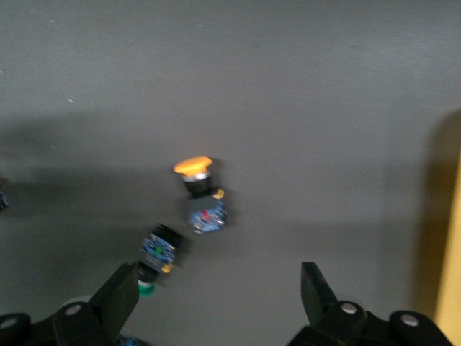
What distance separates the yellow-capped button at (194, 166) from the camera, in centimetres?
Approximately 29.5 centimetres.
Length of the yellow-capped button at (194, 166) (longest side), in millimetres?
Approximately 39 millimetres.
